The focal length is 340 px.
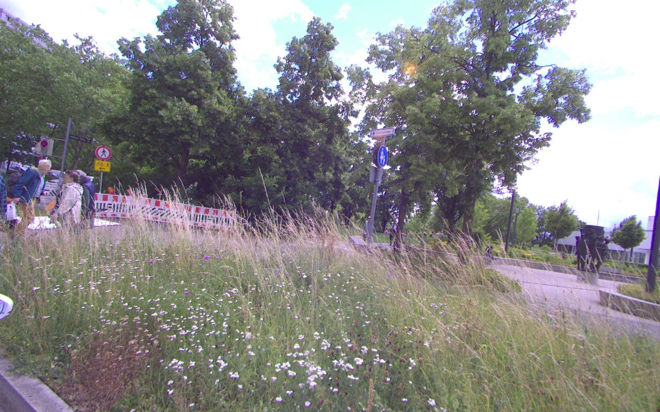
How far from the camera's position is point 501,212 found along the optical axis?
7074 cm

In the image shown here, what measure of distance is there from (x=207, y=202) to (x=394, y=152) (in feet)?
31.1

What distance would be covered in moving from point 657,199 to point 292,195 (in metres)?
14.8

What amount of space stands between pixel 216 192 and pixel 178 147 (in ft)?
12.3

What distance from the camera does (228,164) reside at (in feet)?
56.3

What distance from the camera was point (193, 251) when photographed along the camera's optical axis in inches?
205

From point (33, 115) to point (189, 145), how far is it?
19853 mm

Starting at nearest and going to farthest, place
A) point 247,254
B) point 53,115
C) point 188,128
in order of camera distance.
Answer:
1. point 247,254
2. point 188,128
3. point 53,115

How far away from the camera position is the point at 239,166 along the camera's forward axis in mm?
17570

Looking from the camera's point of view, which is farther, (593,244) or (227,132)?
(593,244)

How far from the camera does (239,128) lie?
58.2ft

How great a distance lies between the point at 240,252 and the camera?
505 centimetres

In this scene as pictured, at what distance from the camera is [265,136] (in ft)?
56.7

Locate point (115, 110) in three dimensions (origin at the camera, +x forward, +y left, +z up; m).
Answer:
(15.59, 9.93, 4.64)

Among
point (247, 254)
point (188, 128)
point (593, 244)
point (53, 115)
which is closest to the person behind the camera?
point (247, 254)

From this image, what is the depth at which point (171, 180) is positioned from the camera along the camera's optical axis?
18.6m

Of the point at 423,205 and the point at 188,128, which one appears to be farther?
the point at 423,205

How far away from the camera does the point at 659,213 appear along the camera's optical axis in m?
10.3

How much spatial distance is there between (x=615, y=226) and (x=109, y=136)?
41.3 metres

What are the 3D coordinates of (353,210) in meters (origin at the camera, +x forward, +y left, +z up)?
(48.30, -3.17, 0.64)

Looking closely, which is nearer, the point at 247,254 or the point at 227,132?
the point at 247,254

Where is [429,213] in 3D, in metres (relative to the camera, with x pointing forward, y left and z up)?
(17.70, -5.13, 0.11)

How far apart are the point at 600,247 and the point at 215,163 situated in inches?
910
